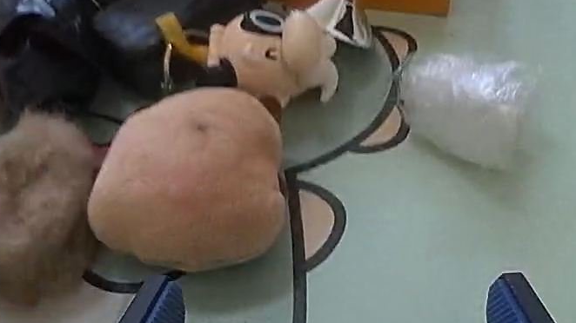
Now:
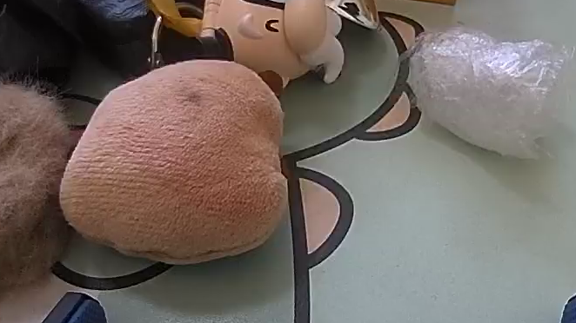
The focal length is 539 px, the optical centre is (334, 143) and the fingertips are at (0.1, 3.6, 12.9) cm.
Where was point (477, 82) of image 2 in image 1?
[456, 103]
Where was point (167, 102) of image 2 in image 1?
[178, 133]
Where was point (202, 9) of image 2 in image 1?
[208, 37]
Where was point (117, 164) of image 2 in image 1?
[137, 188]
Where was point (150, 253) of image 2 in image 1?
[168, 262]
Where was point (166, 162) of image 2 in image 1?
[179, 186]
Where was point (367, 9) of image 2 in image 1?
[362, 28]
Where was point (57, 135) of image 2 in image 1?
[84, 160]
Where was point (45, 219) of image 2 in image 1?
[76, 233]
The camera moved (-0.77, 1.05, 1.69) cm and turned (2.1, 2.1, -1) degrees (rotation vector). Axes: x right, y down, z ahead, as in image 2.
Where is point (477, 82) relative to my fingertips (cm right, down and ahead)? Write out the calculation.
In image 1: (456, 103)
Lens distortion: small
With the camera's turn undone = (456, 103) rotated by (-2.1, -2.1, 1) degrees = (436, 125)
Disparity in y = 125 - 82 = 43 px
Pixels from centre = 125 - 143 = -18 px
Depth = (focal length · move down - pixels from centre · move ahead) / disparity = (539 · 1.05 - (-18) · 1.69) / 43 = (565.95 - (-30.42)) / 43 = 596.37 / 43 = 13.9 cm
Right of the camera = (x - centre x) · depth / focal length = (477 - 334) · 13.9 / 539 = 3.7 cm
Down from the camera = (y - centre y) · depth / focal length = (82 - 143) · 13.9 / 539 = -1.6 cm
From the fingertips = (right, down, depth) - fingertips = (3.7, -1.6, 13.9) - (0.1, 3.6, 12.9) = (3.6, -5.2, 1.0) cm
If I closed now, would that point be between the fingertips? no
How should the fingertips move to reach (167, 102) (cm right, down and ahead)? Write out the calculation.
In image 1: (178, 133)
Lens distortion: small
With the camera's turn undone = (178, 133) rotated by (-2.1, -2.1, 1) degrees = (156, 150)
Disparity in y = 150 - 102 = 48 px
Pixels from centre = 150 - 143 = 7 px
Depth = (focal length · move down - pixels from centre · move ahead) / disparity = (539 · 1.05 - 7 · 1.69) / 48 = (565.95 - 11.83) / 48 = 554.12 / 48 = 11.5 cm
Right of the camera = (x - centre x) · depth / focal length = (167 - 334) · 11.5 / 539 = -3.6 cm
Down from the camera = (y - centre y) · depth / focal length = (102 - 143) · 11.5 / 539 = -0.9 cm
From the fingertips = (right, down, depth) - fingertips = (-3.6, -0.9, 11.5) - (0.1, 3.6, 12.9) = (-3.7, -4.5, -1.4) cm
If I closed now, would that point be between the fingertips? no
